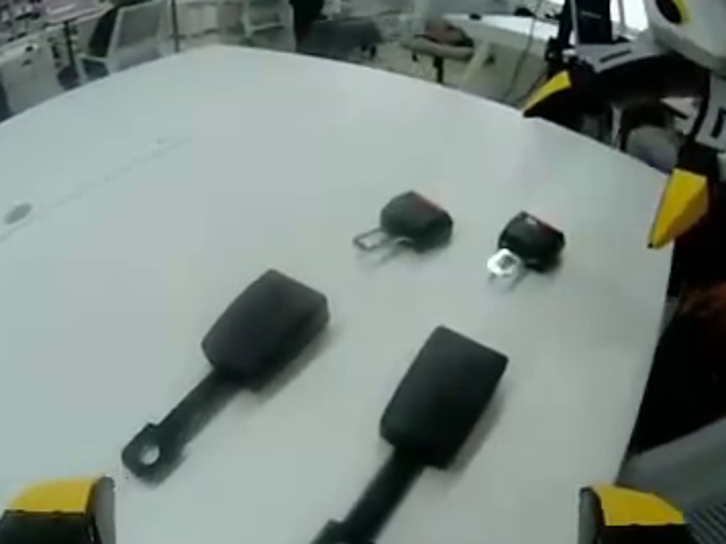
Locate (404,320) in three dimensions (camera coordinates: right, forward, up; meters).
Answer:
(0.028, 0.289, -0.033)

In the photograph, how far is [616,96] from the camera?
0.819 feet

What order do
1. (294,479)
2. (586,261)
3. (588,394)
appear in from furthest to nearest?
(586,261), (588,394), (294,479)

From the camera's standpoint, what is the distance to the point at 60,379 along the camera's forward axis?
0.22 m

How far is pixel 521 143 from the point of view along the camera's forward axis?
55.2 cm

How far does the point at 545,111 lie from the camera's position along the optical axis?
0.27 metres

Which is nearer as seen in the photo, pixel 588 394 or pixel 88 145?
pixel 588 394

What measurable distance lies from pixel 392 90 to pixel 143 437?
63.5cm

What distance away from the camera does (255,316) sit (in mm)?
247

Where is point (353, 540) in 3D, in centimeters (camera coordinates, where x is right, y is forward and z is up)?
(-0.3, 17.7, -12.7)

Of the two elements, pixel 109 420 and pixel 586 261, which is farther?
pixel 586 261

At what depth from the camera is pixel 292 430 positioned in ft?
0.73

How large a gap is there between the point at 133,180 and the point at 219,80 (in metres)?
0.37

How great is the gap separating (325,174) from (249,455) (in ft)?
0.97

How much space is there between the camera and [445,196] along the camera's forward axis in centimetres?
41.7

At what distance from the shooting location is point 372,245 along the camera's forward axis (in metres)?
0.35

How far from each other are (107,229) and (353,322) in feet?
0.79

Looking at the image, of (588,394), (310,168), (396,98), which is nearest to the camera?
(588,394)

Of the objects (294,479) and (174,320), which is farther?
(174,320)

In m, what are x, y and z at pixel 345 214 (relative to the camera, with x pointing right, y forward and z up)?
(-0.015, 0.377, 0.050)

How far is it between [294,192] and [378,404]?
0.23 m

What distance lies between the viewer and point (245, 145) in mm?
471

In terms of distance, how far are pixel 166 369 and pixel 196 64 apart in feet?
2.55
